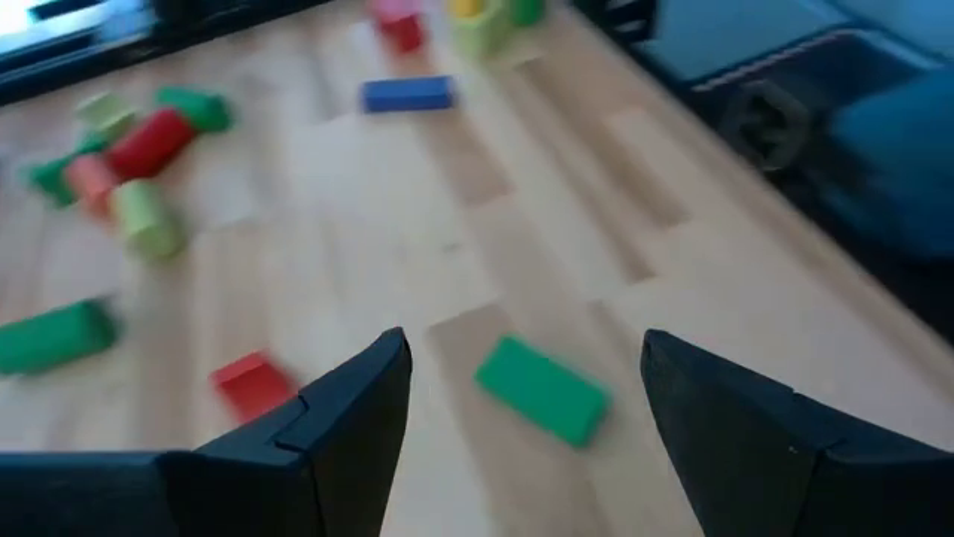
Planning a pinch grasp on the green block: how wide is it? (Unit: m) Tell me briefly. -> My estimate is 0.030 metres.
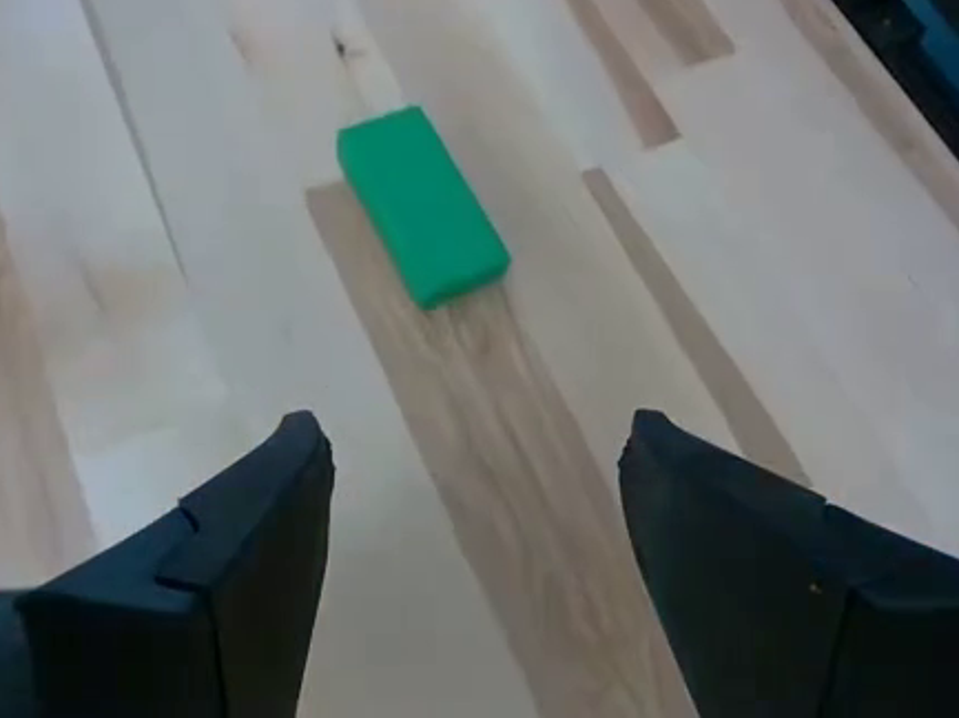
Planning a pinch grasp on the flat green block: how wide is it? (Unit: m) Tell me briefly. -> My estimate is 0.031 metres.
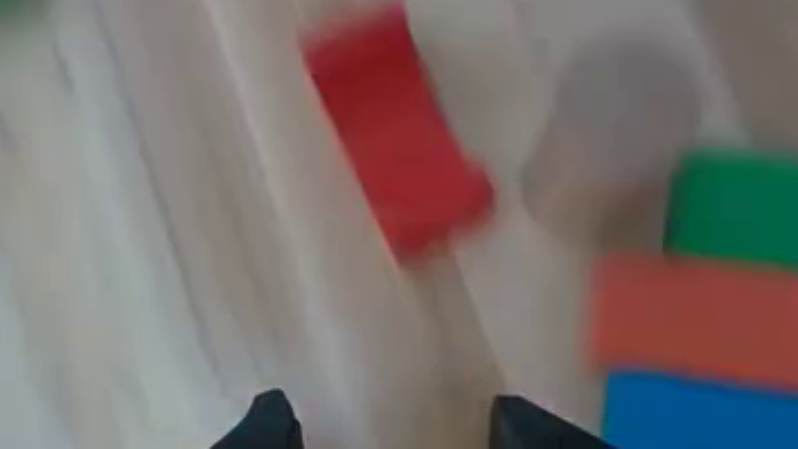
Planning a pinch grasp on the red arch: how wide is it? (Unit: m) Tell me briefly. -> My estimate is 0.029 metres.
